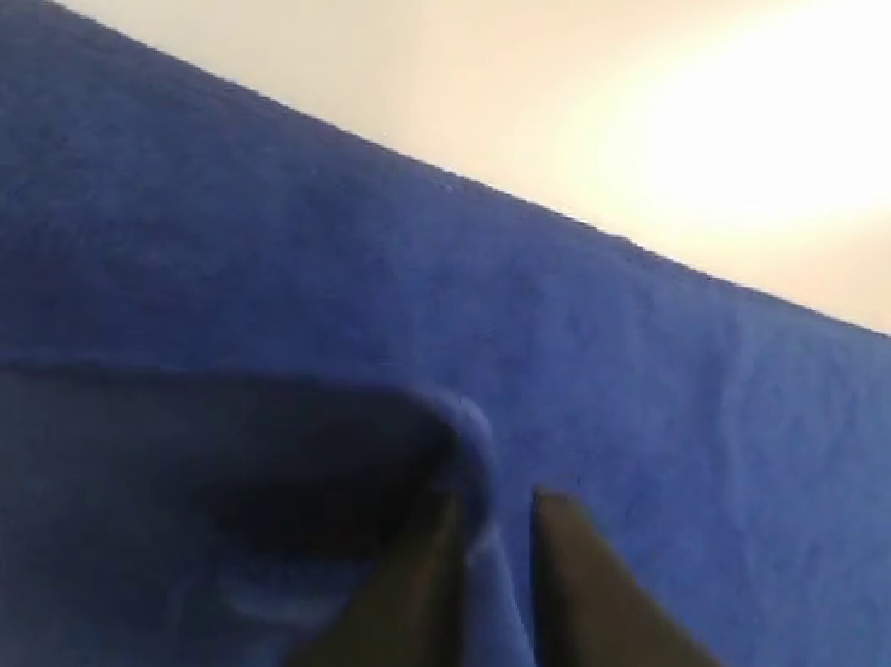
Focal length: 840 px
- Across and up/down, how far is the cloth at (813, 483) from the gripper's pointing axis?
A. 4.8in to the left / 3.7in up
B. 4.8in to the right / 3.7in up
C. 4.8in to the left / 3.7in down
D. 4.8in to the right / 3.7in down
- D.
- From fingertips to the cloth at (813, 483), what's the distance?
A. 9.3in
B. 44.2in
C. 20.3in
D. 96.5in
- A.
